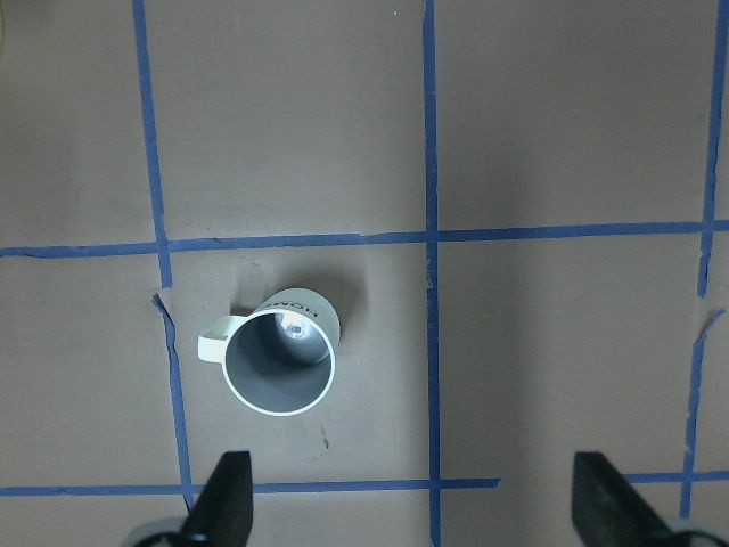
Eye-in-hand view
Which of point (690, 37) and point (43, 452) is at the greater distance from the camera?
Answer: I'd go with point (43, 452).
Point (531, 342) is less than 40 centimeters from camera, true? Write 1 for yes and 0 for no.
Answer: 0
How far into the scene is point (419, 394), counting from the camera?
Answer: Looks like 49.2 centimeters.
